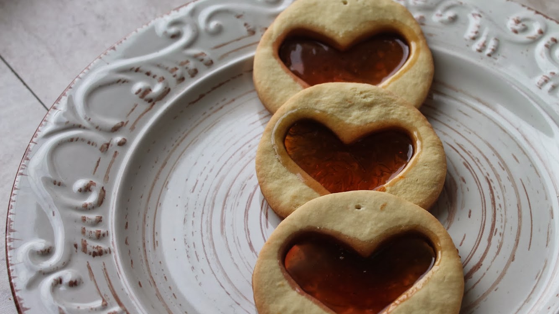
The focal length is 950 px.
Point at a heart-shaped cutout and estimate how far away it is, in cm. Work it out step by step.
Location: (358, 272)
Edge pixels: (288, 274), (429, 269)
Apparent size = √((429 − 288)² + (274 − 269)²) = 141 px
Real size ≈ 5.4 cm
Depth = focal length × real size / apparent size = 950 × 5.4 / 141 = 36.4 cm
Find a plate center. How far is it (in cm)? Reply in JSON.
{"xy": [235, 221], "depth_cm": 39.6}
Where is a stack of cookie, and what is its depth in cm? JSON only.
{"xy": [351, 189], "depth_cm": 38.7}
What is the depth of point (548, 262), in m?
0.384
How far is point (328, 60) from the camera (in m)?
0.428
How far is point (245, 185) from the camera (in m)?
0.407
